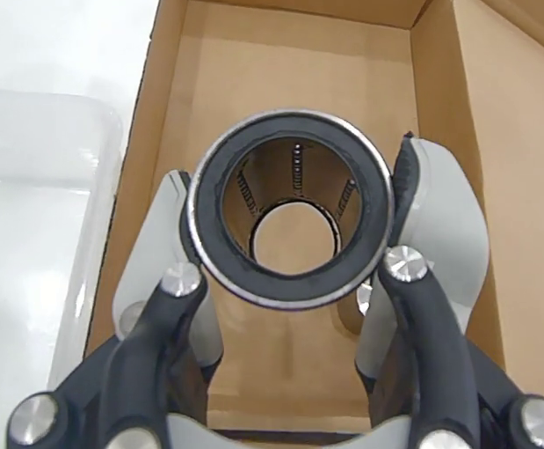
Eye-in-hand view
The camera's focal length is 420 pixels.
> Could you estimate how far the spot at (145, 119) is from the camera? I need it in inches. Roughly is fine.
10 inches
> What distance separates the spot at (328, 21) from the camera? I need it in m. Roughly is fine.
0.36 meters
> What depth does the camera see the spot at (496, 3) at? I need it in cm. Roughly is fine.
32 centimeters
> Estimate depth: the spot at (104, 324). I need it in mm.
221 millimeters
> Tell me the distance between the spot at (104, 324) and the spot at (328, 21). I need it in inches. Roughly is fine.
12 inches
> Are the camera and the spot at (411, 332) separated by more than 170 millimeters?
no
